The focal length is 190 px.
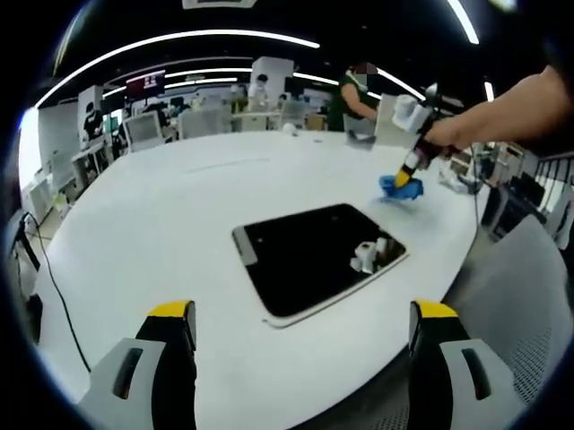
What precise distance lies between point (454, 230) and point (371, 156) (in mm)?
564

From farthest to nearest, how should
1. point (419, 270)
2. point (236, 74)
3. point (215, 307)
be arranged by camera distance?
point (236, 74) > point (419, 270) > point (215, 307)

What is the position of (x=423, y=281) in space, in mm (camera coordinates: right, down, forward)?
(177, 89, 215)

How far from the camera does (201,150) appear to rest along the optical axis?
0.687 m

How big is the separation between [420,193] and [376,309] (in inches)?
11.46

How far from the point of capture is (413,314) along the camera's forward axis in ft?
0.280

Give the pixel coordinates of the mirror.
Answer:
(314, 256)

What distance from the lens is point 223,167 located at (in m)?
0.511

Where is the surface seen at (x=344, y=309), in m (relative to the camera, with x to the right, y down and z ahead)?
(0.050, 0.097, 0.182)

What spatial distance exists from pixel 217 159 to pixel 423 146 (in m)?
0.582

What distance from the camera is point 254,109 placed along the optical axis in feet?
9.821

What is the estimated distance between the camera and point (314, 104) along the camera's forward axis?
4.880 meters

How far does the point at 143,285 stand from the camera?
0.549 feet

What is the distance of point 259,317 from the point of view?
168 mm

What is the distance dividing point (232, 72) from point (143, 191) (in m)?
5.987

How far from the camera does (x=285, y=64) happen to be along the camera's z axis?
13.691ft

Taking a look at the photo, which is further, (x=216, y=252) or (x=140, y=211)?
(x=140, y=211)

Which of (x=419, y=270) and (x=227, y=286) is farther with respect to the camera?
(x=419, y=270)
